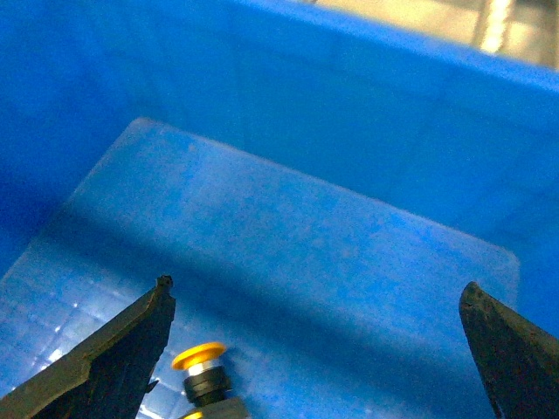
Depth comparison of the yellow button at (203, 371) and the point at (396, 196): the farther is the point at (396, 196).
The range from the camera to the point at (205, 146) is 33.5 cm.
For the point at (509, 373) versus the point at (257, 375), closer to the camera is the point at (509, 373).
The difference in camera distance, the point at (19, 373) minus the point at (519, 330), is 16.9 cm.
